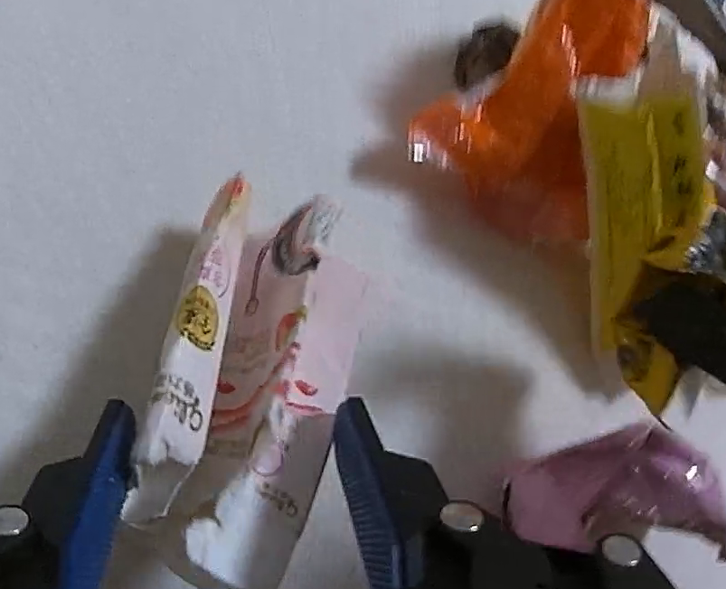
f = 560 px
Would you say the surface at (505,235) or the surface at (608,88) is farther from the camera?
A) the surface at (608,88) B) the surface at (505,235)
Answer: B) the surface at (505,235)
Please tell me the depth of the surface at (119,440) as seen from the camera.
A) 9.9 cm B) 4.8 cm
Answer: A) 9.9 cm
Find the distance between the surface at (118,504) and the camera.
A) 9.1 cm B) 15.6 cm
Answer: A) 9.1 cm
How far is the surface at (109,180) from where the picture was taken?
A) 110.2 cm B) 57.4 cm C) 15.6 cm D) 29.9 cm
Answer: C) 15.6 cm
